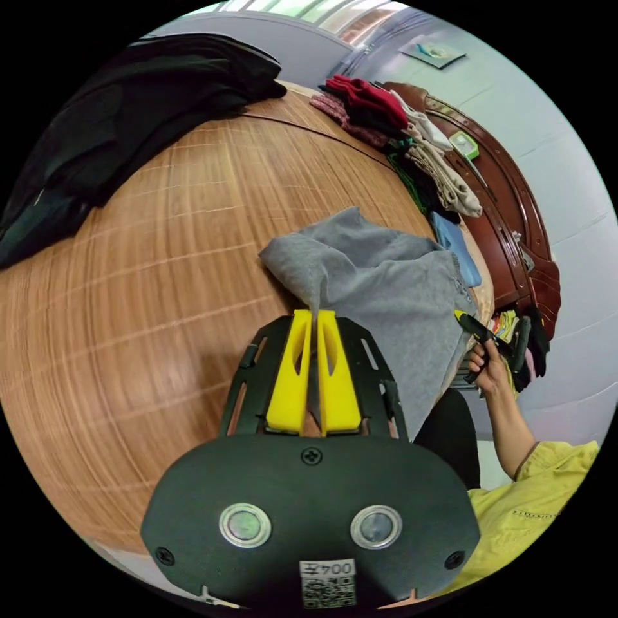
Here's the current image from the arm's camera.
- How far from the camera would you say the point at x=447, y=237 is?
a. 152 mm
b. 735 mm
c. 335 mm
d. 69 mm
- b
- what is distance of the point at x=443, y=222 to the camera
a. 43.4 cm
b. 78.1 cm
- b
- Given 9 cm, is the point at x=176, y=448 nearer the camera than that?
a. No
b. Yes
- a
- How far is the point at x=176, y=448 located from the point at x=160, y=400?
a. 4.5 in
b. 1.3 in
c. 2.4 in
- c
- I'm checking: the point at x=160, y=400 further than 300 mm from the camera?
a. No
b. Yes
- a
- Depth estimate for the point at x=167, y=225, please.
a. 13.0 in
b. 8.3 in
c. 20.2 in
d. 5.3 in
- b
